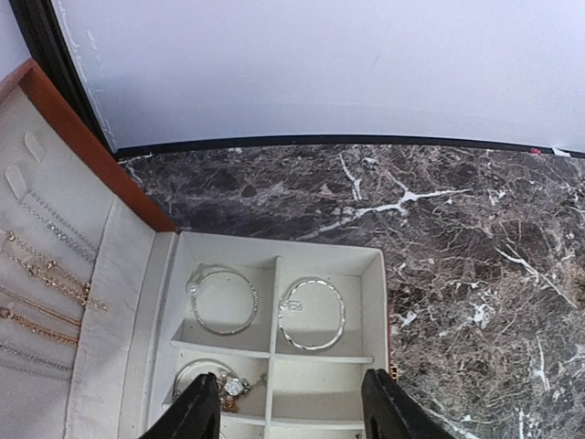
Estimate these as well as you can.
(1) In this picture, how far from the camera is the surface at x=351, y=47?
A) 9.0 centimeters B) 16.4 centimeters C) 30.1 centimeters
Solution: C
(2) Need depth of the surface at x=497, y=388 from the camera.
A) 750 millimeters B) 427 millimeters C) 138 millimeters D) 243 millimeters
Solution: D
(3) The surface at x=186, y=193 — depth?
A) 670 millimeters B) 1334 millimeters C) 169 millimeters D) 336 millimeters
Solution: D
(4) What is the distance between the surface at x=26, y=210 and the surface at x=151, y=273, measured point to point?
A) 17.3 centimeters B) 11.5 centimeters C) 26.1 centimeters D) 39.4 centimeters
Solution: B
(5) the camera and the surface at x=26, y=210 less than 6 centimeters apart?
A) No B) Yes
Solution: A
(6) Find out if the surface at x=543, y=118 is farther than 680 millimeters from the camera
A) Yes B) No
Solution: B
